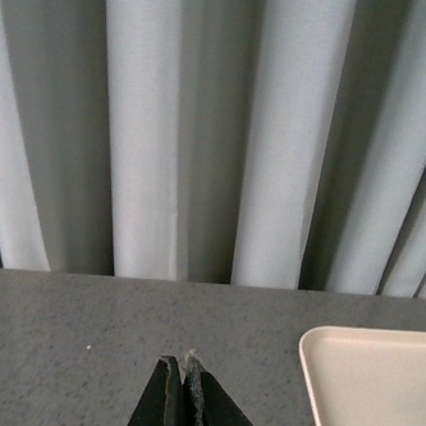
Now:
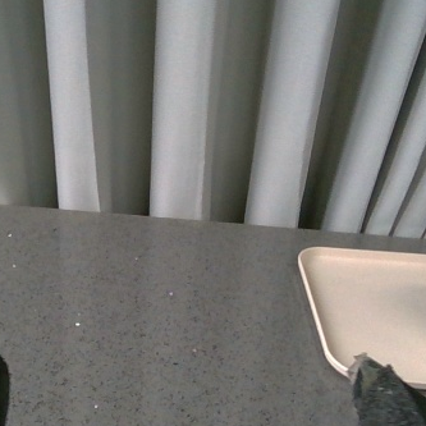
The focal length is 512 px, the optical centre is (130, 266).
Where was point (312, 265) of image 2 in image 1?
[318, 354]
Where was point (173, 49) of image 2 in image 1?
[128, 73]
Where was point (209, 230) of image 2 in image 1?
[185, 297]
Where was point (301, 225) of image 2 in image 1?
[302, 286]
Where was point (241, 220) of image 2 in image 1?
[226, 280]
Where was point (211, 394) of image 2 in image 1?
out of view
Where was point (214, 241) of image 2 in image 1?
[191, 314]
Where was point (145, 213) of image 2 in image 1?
[108, 271]
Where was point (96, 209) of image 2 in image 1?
[45, 268]
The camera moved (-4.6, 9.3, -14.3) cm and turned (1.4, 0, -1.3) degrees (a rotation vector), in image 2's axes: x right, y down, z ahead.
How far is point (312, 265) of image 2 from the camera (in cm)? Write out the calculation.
Same point in image 1: (318, 354)
Lens distortion: small
Without the rotation = (318, 354) rotated by (-1.4, 0, 1.3) degrees = (317, 371)
Disparity in y = 371 − 265 = 106 px
Pixels from centre = 371 − 266 = 105 px
Depth = (focal length × move down − pixels from centre × move ahead) ÷ disparity = (512 × 9.3 − 105 × (-14.3)) ÷ 106 = (4761.6 − (-1501.5)) ÷ 106 = 6263.1 ÷ 106 = 59.1 cm
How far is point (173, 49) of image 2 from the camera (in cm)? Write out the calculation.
Same point in image 1: (128, 73)
Lens distortion: small
Without the rotation = (128, 73) rotated by (-1.4, 0, 1.3) degrees = (132, 87)
Disparity in x = 132 − 173 = -41 px
Pixels from centre = 132 − 130 = 2 px
Depth = (focal length × move right − pixels from centre × move ahead) ÷ disparity = (512 × (-4.6) − 2 × (-14.3)) ÷ (-41) = (-2355.2 − (-28.6)) ÷ (-41) = -2326.6 ÷ (-41) = 56.7 cm
